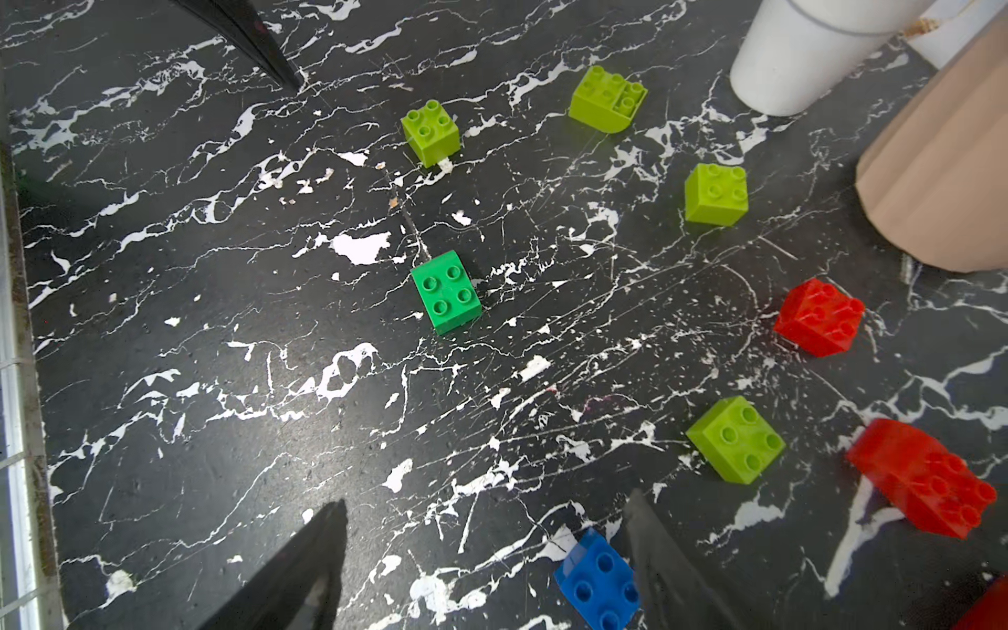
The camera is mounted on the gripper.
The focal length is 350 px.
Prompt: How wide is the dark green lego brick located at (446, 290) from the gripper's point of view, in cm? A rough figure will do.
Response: 3cm.

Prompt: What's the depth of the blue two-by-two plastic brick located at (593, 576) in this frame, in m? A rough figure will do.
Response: 0.17m.

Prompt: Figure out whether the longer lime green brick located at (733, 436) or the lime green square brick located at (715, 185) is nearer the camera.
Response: The longer lime green brick.

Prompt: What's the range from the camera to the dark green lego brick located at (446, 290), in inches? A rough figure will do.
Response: 9in.

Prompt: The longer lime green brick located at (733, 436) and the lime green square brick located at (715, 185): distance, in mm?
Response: 150mm.

